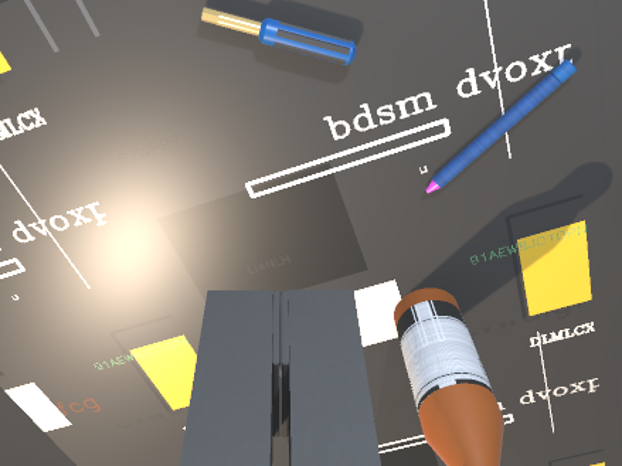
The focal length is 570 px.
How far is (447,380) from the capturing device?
1.321 feet

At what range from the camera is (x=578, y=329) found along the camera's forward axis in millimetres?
518

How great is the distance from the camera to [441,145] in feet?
1.32

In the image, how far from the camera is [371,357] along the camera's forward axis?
524 mm

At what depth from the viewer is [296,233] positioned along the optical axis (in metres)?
0.44

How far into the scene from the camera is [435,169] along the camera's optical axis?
0.41 meters

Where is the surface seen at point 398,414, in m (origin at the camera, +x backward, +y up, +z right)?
(-0.574, -0.179, 0.087)

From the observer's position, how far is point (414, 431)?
591 mm

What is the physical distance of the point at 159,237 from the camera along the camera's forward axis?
1.418 feet

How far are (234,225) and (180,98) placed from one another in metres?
0.11

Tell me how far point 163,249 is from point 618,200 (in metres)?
0.35

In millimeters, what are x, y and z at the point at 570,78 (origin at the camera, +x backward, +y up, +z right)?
(-378, 103, 172)
